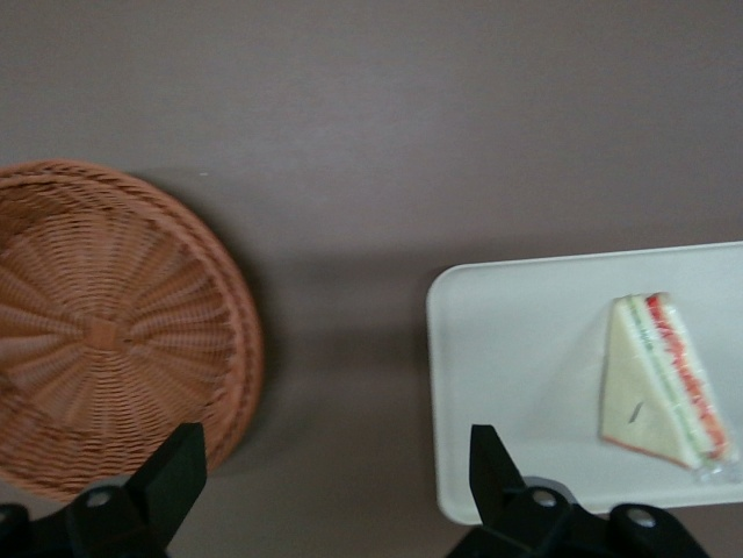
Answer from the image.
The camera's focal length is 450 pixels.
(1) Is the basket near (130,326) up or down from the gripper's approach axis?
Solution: Down.
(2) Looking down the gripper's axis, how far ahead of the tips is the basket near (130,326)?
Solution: 23.2 cm.
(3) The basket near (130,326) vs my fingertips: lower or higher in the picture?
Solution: Higher.
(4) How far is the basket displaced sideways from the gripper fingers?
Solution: 20.2 cm left.
